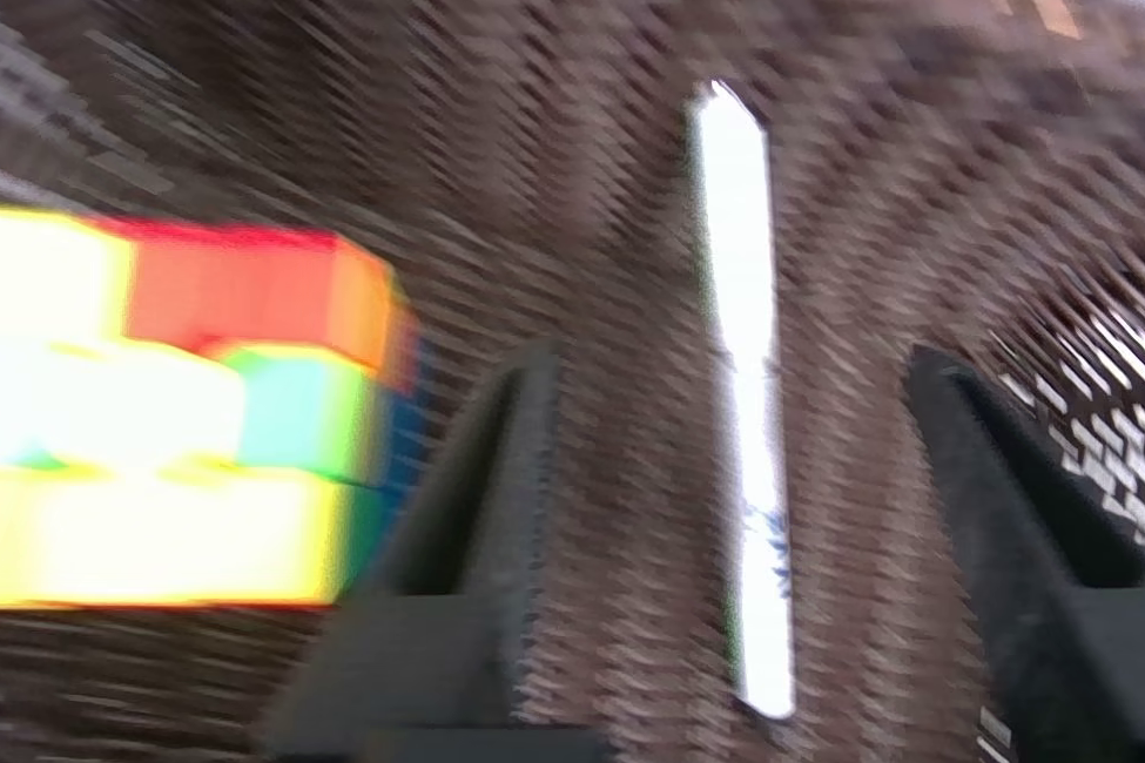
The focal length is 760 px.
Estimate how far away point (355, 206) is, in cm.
18.5
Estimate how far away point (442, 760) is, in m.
0.064
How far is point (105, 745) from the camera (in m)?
0.150
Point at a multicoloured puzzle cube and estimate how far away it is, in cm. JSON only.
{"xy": [142, 411], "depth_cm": 11.1}
